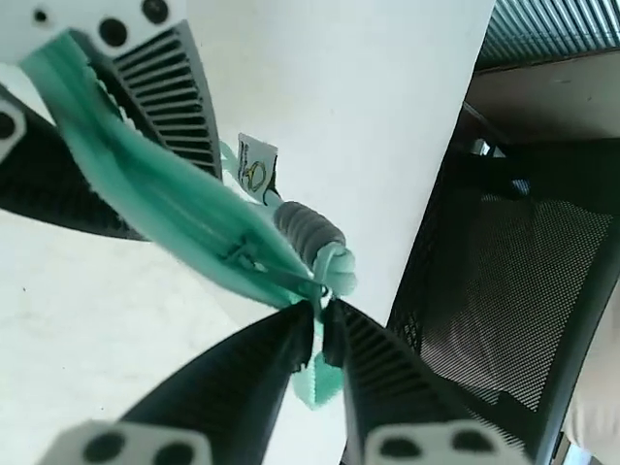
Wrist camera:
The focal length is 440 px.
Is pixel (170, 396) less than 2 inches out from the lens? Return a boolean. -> false
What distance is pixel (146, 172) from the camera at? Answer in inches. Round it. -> 5 inches
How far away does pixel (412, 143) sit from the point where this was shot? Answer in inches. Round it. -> 16 inches
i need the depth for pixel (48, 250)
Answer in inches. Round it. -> 10 inches
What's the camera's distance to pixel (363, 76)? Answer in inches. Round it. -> 14 inches
